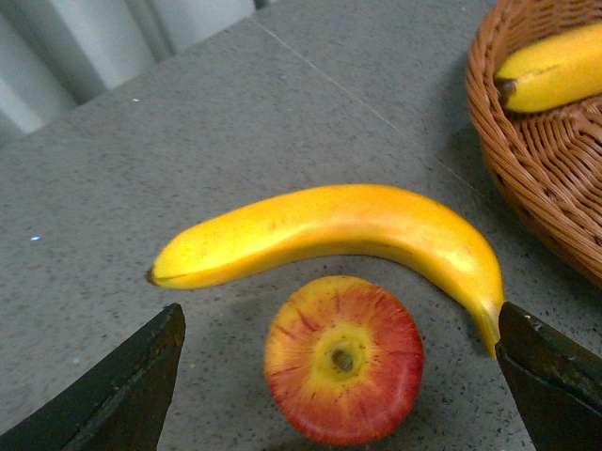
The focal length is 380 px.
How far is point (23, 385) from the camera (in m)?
0.203
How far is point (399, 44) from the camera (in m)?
0.314
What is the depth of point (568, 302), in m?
0.201
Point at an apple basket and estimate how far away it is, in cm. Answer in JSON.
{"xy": [555, 138], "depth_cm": 23.8}
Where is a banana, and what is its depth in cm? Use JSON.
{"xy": [555, 72], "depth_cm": 21.2}
